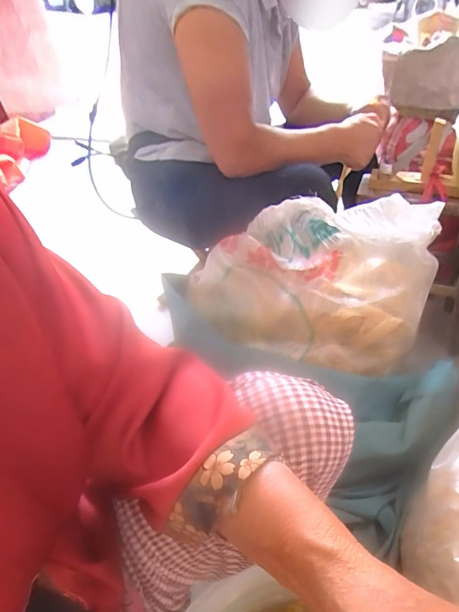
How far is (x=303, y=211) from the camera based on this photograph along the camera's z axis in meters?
0.616

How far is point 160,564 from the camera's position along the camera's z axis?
306 millimetres

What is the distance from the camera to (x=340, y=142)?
0.837 m

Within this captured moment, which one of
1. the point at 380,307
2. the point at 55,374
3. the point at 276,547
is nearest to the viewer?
the point at 276,547

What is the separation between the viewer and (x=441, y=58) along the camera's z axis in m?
0.953

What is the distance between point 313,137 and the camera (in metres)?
0.839

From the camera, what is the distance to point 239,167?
0.818 metres

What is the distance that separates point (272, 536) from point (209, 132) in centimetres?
75.3

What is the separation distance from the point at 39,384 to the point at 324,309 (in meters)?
0.486

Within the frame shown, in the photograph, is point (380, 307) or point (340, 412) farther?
point (380, 307)

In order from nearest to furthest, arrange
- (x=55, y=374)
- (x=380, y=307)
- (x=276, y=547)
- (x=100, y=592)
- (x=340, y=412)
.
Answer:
(x=276, y=547), (x=55, y=374), (x=100, y=592), (x=340, y=412), (x=380, y=307)

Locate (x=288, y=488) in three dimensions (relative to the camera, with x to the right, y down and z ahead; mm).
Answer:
(34, 104, 198)

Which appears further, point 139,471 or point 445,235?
point 445,235

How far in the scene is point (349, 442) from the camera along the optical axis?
0.959 feet

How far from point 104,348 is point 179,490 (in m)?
0.095

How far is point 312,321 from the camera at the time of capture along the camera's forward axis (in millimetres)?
642

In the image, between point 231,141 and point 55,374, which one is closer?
point 55,374

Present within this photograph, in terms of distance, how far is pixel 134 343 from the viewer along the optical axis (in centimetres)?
27.2

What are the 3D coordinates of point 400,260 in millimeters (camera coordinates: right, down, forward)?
(296, -68, 656)

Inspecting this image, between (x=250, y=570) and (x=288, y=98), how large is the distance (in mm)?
1062

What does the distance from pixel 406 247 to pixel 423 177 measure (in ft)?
0.938

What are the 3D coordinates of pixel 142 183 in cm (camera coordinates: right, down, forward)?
(-16.8, -23.3, 97.9)

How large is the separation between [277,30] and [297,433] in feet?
2.677
